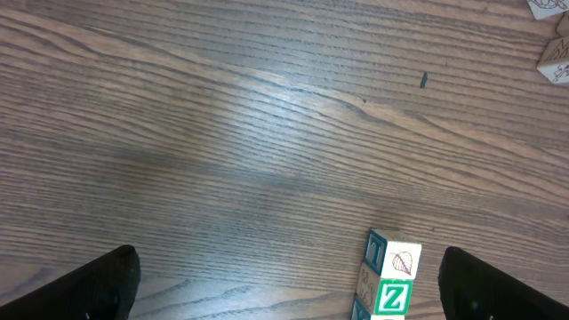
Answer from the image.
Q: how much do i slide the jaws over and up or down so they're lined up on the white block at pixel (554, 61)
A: 236 mm right, 40 mm up
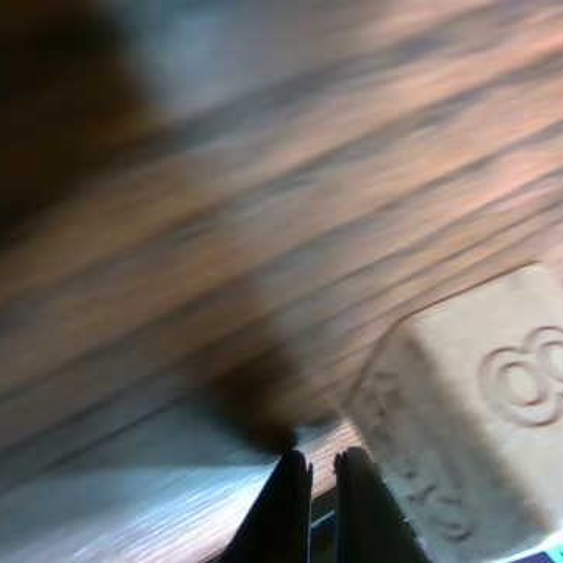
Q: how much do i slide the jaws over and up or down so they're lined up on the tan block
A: 26 mm right, 30 mm up
